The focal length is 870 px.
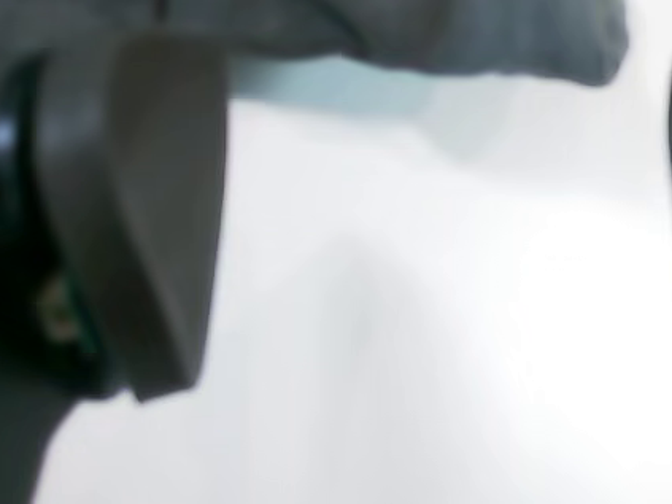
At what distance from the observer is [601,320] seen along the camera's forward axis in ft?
0.606

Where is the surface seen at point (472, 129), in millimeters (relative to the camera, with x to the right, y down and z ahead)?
(28, -25, 172)

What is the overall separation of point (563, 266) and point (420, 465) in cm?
5.0

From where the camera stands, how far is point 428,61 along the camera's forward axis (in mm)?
151

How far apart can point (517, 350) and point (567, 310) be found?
14 millimetres

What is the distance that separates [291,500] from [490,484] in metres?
0.041

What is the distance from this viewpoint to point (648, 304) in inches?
7.34

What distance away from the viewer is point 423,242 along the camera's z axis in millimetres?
174

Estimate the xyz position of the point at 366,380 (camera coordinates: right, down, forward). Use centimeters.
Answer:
(0.7, 2.5, 17.7)

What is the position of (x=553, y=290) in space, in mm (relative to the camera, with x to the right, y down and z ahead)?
(46, 8, 181)

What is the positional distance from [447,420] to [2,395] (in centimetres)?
11.2

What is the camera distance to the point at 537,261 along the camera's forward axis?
0.180 metres

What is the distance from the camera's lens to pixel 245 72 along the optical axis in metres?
0.162

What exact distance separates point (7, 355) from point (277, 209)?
85mm

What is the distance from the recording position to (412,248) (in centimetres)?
17.4

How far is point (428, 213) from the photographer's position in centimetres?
17.3

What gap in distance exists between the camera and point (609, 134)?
0.583 ft
